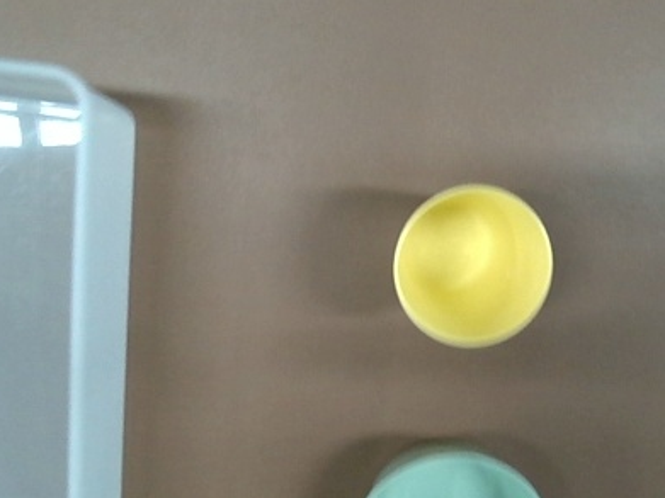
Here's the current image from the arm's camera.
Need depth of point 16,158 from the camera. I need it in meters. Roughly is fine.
0.39 meters
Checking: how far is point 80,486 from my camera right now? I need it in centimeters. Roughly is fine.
31 centimeters
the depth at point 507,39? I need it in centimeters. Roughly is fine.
38 centimeters
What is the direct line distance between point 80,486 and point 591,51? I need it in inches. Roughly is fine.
14 inches
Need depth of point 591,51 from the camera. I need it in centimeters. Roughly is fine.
38 centimeters
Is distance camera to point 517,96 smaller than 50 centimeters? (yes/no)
yes
